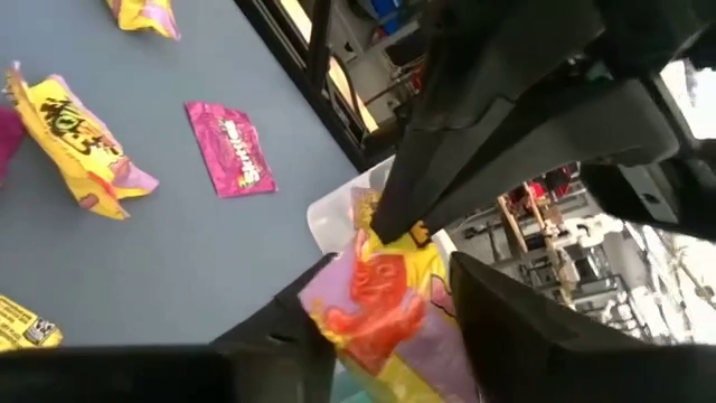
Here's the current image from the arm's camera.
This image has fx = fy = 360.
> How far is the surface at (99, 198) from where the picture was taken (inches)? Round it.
7
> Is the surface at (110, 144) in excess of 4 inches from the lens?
Yes
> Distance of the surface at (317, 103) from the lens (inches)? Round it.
18
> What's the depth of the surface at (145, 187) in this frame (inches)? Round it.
9
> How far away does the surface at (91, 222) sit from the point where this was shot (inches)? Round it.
8
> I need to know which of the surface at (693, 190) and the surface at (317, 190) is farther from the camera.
surface at (317, 190)
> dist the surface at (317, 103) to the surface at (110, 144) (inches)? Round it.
12
